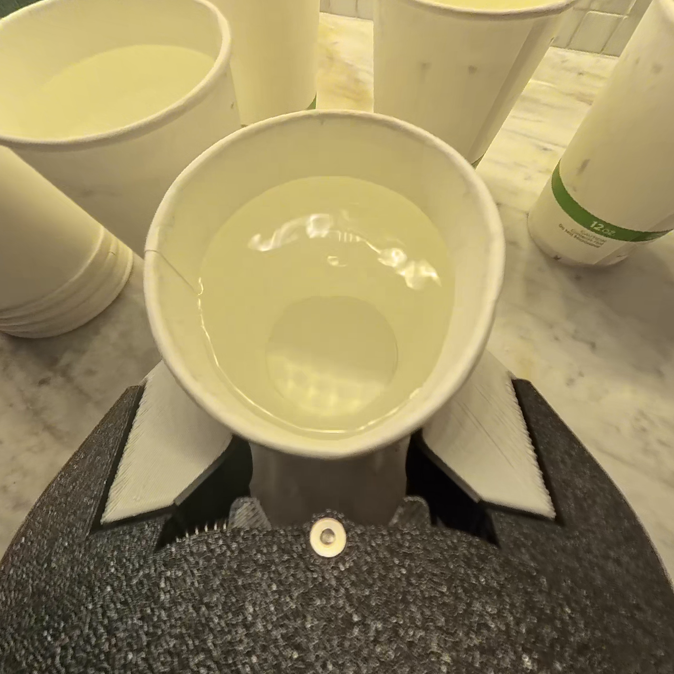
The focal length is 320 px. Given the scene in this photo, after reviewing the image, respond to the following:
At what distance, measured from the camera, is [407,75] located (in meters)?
0.14

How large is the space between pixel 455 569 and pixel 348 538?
0.65 inches

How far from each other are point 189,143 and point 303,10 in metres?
0.11

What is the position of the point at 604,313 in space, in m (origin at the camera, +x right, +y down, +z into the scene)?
(0.155, -0.014, 0.187)

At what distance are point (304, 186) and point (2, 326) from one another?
0.19 metres

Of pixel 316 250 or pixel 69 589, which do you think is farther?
pixel 316 250

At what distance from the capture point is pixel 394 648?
0.04m

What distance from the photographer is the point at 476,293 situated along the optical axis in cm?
7.4

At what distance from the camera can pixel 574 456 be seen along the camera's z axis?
0.231 feet

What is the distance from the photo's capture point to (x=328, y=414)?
0.09m

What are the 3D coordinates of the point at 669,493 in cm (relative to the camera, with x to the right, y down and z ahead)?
(15.4, 7.2, 15.2)

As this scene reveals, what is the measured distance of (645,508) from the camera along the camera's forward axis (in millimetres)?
150

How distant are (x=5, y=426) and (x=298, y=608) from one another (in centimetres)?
20.5

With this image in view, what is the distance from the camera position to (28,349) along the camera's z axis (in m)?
0.18

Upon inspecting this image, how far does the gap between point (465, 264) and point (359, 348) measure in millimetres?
38

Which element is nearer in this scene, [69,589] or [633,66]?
[69,589]

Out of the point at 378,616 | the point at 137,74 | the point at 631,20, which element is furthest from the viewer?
the point at 631,20

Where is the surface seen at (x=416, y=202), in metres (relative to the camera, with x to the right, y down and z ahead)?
(0.025, -0.042, 0.099)

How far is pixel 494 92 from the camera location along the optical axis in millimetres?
137

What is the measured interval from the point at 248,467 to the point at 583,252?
0.21 meters

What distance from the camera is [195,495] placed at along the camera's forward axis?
62 mm

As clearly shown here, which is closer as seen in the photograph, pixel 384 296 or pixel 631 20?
pixel 384 296

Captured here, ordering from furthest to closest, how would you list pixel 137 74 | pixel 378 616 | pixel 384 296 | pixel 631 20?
pixel 631 20, pixel 137 74, pixel 384 296, pixel 378 616
